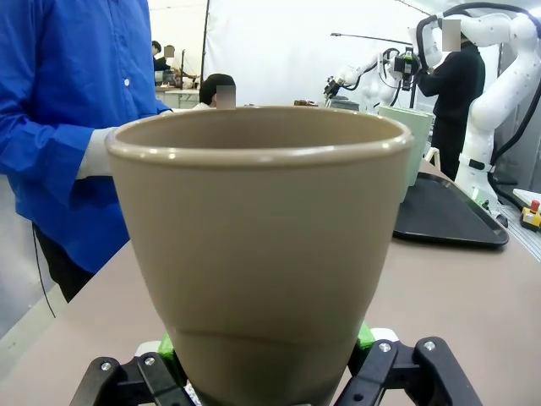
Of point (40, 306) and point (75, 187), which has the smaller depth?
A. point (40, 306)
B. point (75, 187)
B
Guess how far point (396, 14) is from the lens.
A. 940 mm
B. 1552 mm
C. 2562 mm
C
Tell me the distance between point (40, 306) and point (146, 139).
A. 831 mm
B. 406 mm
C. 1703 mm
C
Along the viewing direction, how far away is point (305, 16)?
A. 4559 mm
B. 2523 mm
B
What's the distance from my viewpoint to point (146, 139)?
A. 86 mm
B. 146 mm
A
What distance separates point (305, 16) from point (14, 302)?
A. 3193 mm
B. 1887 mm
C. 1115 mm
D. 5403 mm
A
